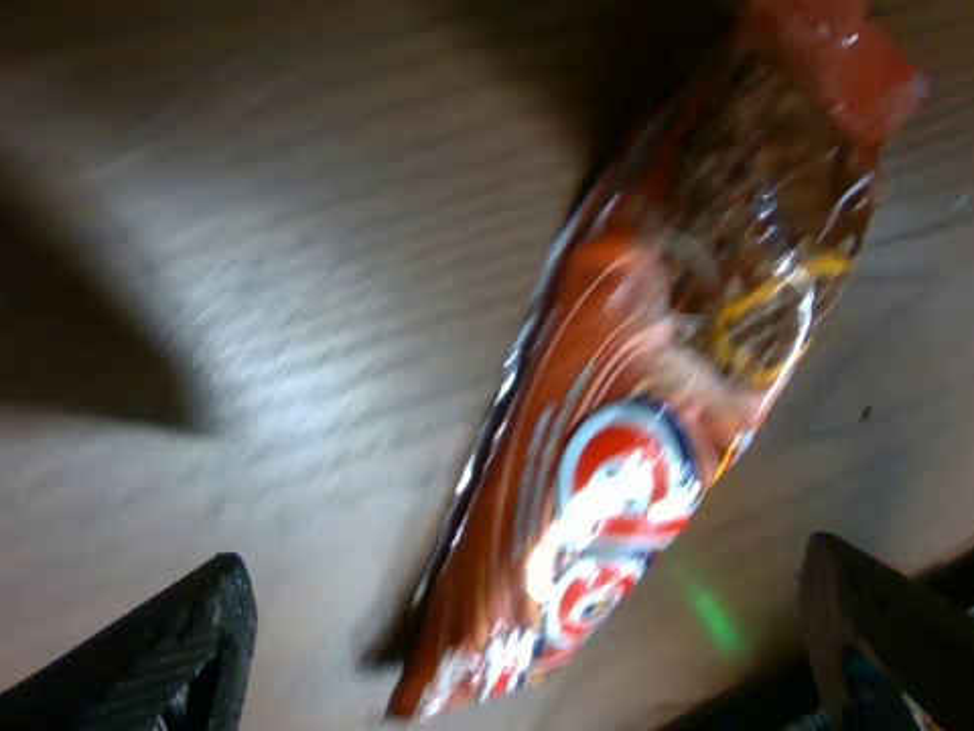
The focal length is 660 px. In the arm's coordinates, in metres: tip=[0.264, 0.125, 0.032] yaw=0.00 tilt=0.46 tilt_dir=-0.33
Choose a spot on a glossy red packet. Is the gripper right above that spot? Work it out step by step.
Glossy red packet: pixel (709, 240)
Spot straight below the gripper: (415, 428)
Offset right in the image ≈ 0.042 m
Offset up in the image ≈ 0.041 m
Image right, in the arm's axes = (cos(yaw), sin(yaw)) = (cos(0.00), sin(0.00)) = (1.000, 0.000)
Image up, in the arm's axes = (-sin(yaw), cos(yaw)) = (0.000, 1.000)
Move = offset right × image right + offset up × image up = 0.042 × (1.000, 0.000) + 0.041 × (0.000, 1.000) = (0.042, 0.041) m
Goal = tip + move = (0.264, 0.125) + (0.042, 0.041) = (0.306, 0.166) m
Length of the move = √(0.042² + 0.041²) = 0.059 m
Lined up (within 0.02 m)? 0.059 ≥ 0.02, so no
